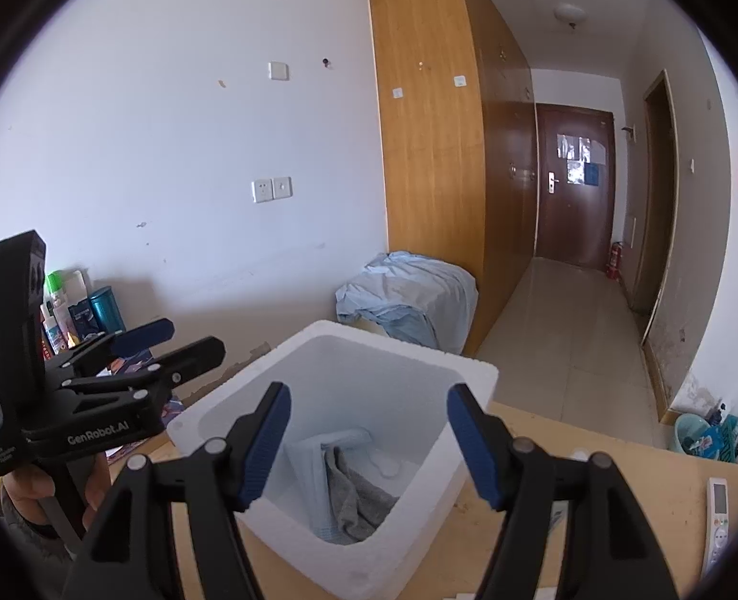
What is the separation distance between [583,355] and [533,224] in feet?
6.276

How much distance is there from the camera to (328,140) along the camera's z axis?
1202 mm

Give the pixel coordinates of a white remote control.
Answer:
[717,516]

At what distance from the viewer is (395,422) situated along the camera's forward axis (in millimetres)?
253

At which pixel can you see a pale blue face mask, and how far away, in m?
[309,469], 0.207 m

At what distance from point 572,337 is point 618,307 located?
0.967m

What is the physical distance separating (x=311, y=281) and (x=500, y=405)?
42.74 inches

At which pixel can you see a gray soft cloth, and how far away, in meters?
(359, 497), 0.203 meters

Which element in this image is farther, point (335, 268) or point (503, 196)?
point (503, 196)

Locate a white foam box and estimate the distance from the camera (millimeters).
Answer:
(329, 416), 274 millimeters

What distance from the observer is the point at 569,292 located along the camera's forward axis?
234.8 centimetres

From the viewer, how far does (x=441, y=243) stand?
1.534 meters

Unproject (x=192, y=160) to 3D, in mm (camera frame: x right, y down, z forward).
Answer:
(-584, -471, 765)

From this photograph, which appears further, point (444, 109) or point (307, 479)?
point (444, 109)

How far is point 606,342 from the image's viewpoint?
158.2 centimetres

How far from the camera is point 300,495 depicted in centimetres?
24.8

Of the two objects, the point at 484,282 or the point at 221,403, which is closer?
the point at 221,403

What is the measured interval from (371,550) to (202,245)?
40.11 inches

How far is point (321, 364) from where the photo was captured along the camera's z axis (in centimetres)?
26.3

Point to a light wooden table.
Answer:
[648,481]

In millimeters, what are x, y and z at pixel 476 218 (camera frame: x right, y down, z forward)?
(535, -410, 1355)

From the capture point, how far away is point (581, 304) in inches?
83.57
